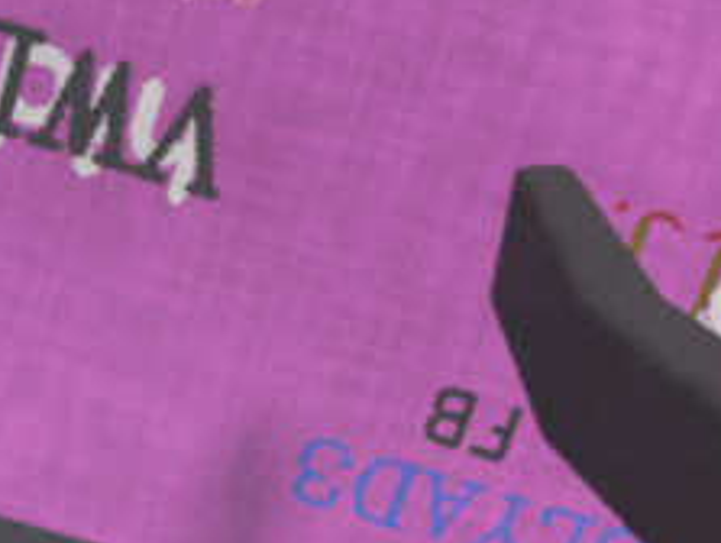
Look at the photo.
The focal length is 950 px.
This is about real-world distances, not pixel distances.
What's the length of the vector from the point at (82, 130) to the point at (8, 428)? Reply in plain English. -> The direct distance between the point at (82, 130) and the point at (8, 428) works out to 5.5 cm.
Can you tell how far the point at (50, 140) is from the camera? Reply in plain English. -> From the viewpoint of this photo, the point at (50, 140) is 15.1 cm away.
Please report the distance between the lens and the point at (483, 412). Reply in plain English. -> Along the camera's viewing axis, the point at (483, 412) is 17.6 cm out.
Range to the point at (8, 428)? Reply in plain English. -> The point at (8, 428) is at a depth of 16.6 cm.
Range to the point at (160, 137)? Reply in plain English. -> In this image, the depth of the point at (160, 137) is roughly 15.4 cm.
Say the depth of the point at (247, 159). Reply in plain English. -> The point at (247, 159) appears at a camera distance of 15.7 cm.
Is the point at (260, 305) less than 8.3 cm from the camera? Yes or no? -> No
